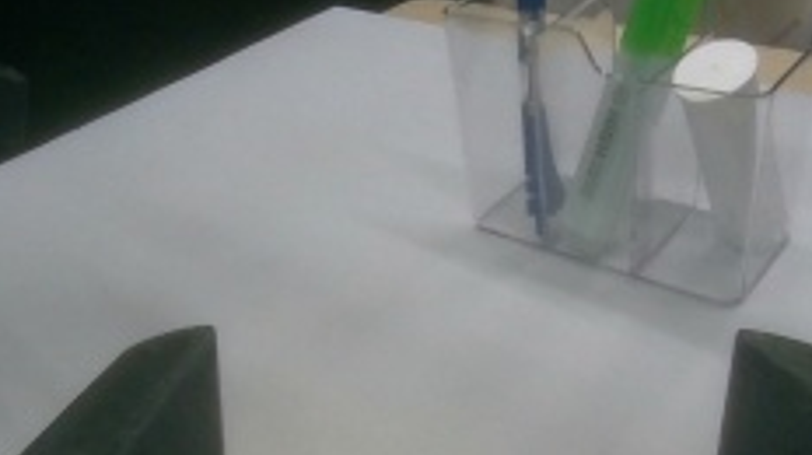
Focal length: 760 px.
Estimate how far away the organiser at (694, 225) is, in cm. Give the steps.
Physical size ~ 13.3 cm
Edges: (455, 89), (804, 147)
Size in the image = sqrt((804 - 455)**2 + (147 - 89)**2) = 354 px
Distance = focal length * physical size / size in the image = 760 * 13.3 / 354 = 28.6 cm
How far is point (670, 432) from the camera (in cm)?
24.9
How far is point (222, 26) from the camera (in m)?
1.143
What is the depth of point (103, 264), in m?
0.390
